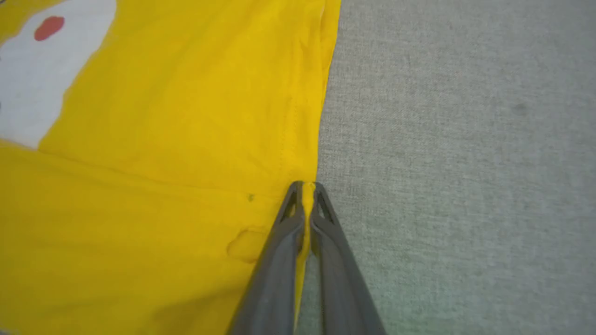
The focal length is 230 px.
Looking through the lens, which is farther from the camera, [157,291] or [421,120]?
[421,120]

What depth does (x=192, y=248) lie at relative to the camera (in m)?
0.094

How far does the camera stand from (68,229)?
9.7 cm

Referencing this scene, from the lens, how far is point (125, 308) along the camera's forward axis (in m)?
0.089

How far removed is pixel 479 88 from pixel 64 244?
210mm

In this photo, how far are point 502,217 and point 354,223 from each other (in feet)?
0.211

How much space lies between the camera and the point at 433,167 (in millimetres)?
105

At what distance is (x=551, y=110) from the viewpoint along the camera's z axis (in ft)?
0.373

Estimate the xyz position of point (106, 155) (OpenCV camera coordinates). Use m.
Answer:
(-0.092, -0.005, 0.108)

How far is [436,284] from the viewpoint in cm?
9.0

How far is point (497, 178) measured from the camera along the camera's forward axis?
0.336 feet

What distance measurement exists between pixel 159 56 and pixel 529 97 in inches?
7.84

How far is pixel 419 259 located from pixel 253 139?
0.287ft

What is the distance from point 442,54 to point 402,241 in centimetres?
10.4

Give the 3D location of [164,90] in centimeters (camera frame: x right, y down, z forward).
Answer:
(-6.9, -3.9, 11.7)

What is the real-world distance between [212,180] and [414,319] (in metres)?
0.099

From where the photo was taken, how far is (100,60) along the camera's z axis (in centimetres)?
12.8

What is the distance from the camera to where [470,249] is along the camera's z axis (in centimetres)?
9.4

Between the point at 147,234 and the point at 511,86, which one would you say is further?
the point at 511,86

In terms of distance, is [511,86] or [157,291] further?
[511,86]

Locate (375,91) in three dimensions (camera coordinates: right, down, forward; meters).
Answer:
(0.039, -0.039, 0.118)
